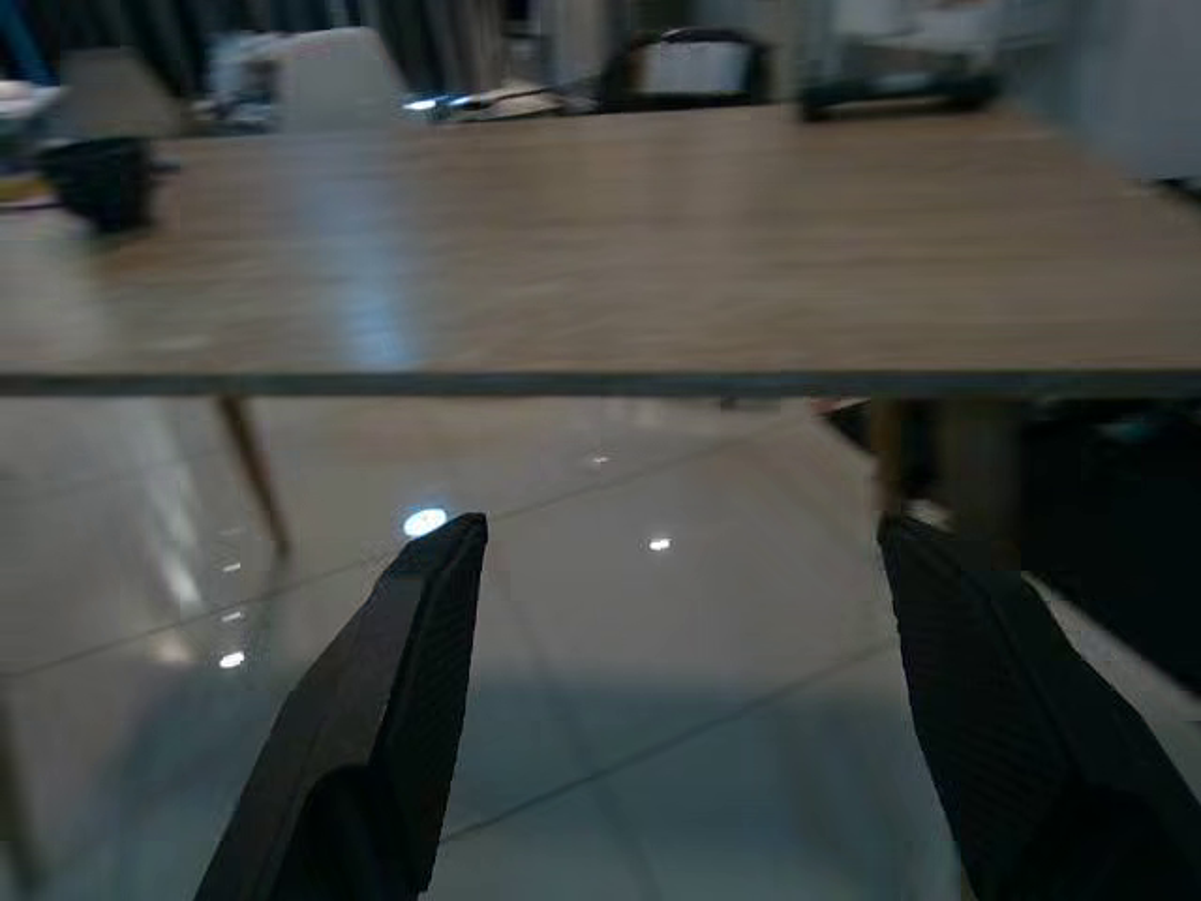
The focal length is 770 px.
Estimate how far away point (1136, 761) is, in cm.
6.6
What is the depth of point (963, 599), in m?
0.09
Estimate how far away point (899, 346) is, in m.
0.42
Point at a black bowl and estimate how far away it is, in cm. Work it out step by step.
Location: (122, 179)
Edges: (92, 142), (102, 231)
Size in pixels = √((102 - 92)² + (231 - 142)²) = 90 px
True size ≈ 8.5 cm
Distance = focal length × true size / size in pixels = 770 × 8.5 / 90 = 72.7 cm
